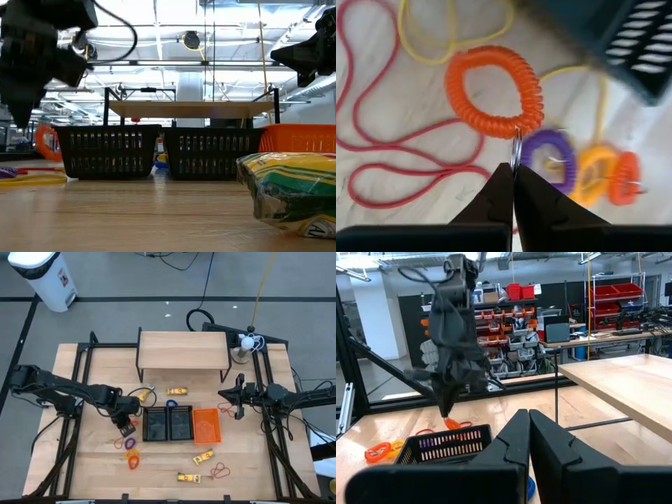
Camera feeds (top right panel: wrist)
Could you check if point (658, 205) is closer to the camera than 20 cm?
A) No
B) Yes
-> A
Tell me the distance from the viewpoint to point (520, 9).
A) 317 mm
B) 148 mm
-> B
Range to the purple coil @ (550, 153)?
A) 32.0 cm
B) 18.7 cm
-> B
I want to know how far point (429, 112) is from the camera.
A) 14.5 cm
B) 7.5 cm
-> A
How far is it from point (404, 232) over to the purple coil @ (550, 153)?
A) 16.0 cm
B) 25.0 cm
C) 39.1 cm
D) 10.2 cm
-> A
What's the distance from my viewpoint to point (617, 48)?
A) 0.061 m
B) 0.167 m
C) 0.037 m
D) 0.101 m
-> B
